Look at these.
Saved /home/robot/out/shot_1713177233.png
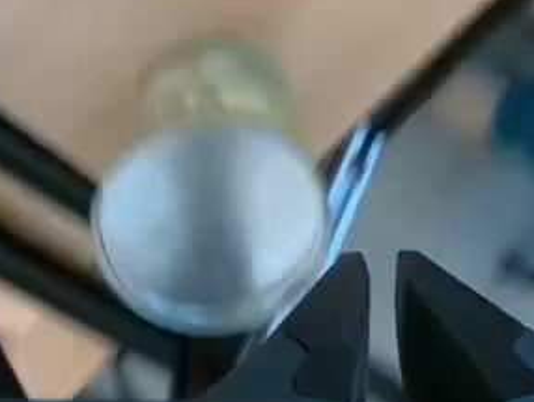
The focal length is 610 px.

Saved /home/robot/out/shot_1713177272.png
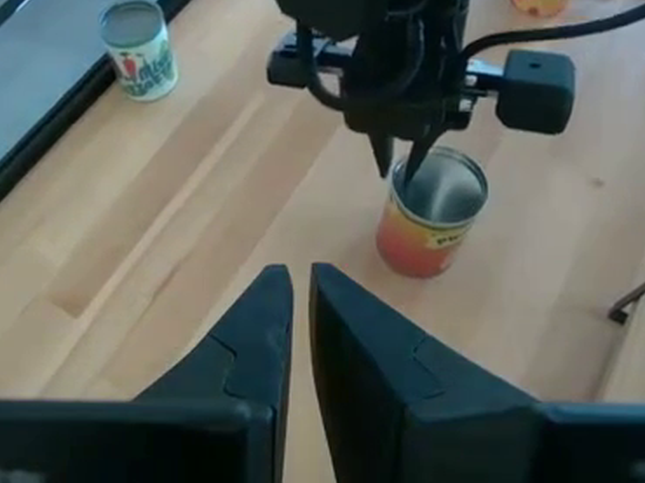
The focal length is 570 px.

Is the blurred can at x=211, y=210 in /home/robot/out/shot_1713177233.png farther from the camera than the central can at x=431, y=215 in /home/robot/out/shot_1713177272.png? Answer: No.
